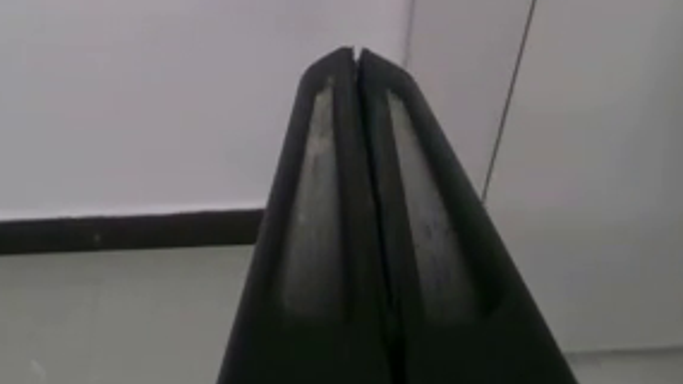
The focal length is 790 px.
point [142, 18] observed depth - 28 inches
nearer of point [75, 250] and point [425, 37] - point [425, 37]
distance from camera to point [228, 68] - 30 inches
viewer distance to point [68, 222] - 36 inches
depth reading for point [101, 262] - 37 inches
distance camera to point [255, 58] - 30 inches
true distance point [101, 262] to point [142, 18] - 14 inches
